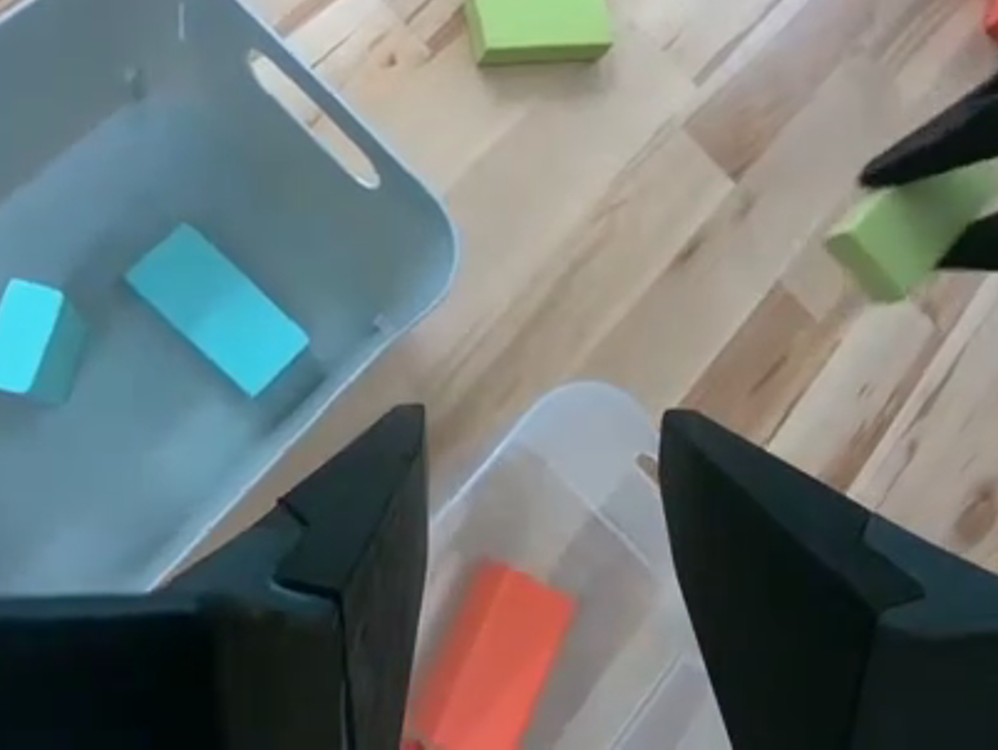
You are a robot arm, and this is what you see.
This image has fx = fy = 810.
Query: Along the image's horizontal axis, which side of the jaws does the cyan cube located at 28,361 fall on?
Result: Left
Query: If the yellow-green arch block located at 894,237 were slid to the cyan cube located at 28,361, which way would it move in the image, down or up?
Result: Down
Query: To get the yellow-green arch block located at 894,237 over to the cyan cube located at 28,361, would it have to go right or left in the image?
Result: Left
